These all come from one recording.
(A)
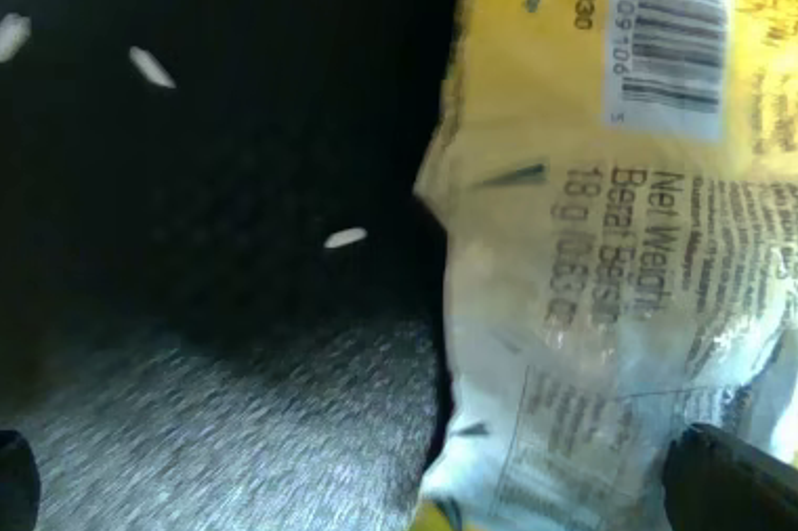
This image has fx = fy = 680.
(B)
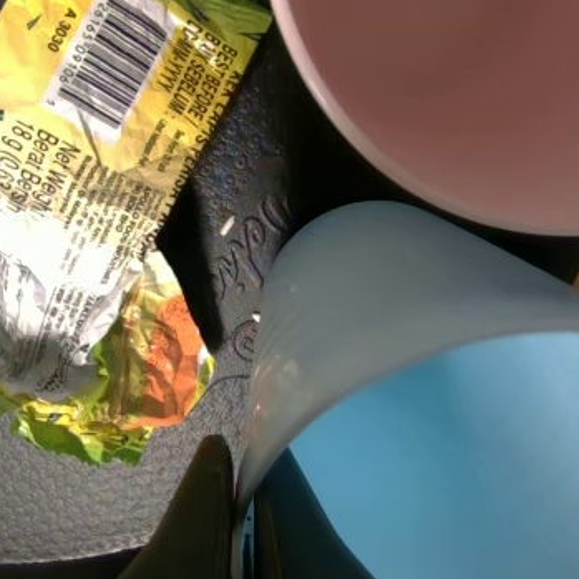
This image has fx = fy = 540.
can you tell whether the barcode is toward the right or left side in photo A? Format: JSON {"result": "right"}
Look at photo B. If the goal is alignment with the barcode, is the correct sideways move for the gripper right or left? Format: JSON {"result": "left"}
